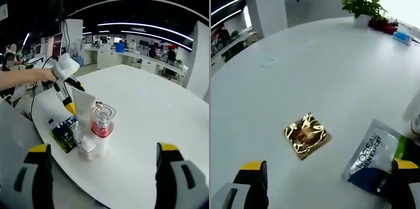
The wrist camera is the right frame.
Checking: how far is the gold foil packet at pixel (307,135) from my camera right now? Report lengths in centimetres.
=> 17.8 centimetres
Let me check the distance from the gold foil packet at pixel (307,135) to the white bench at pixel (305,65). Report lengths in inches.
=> 8.5 inches
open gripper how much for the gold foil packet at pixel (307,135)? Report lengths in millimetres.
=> 60 millimetres
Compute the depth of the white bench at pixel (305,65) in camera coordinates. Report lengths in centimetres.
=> 29.6 centimetres
